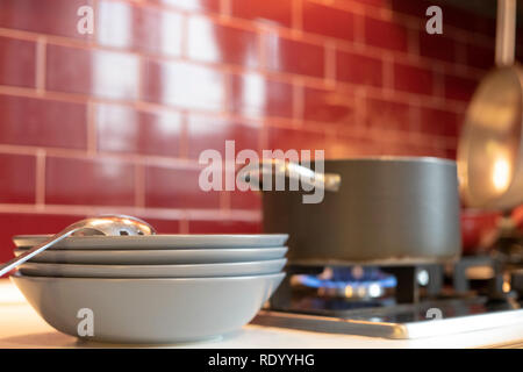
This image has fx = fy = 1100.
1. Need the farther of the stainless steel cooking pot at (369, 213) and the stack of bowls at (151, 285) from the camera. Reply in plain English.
The stainless steel cooking pot, by depth.
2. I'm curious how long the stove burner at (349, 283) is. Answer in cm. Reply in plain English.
Estimated 11.6 cm.
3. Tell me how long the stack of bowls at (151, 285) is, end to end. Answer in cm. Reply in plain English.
It's 21.5 cm long.
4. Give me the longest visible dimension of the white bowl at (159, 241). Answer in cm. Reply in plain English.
Somewhere around 21.9 cm.
